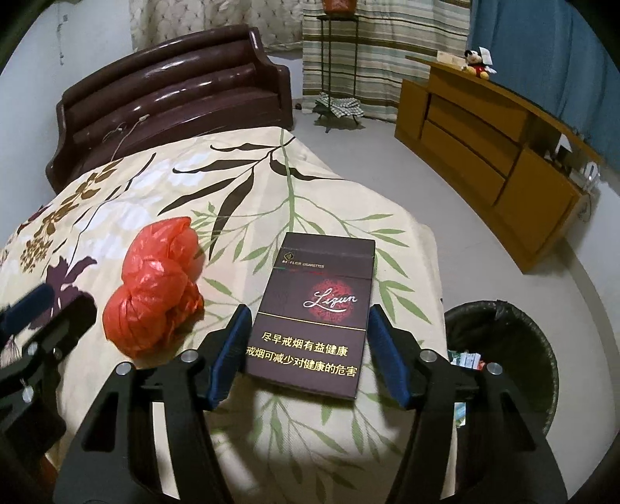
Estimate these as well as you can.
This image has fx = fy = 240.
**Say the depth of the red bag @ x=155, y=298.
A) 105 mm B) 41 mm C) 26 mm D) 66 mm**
A) 105 mm

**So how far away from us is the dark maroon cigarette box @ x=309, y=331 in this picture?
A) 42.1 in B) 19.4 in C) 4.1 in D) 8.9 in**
C) 4.1 in

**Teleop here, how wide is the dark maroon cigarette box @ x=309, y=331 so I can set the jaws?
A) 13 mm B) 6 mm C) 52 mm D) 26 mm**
C) 52 mm

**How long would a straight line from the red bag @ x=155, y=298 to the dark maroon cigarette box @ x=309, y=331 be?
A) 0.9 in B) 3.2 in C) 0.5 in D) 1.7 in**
B) 3.2 in

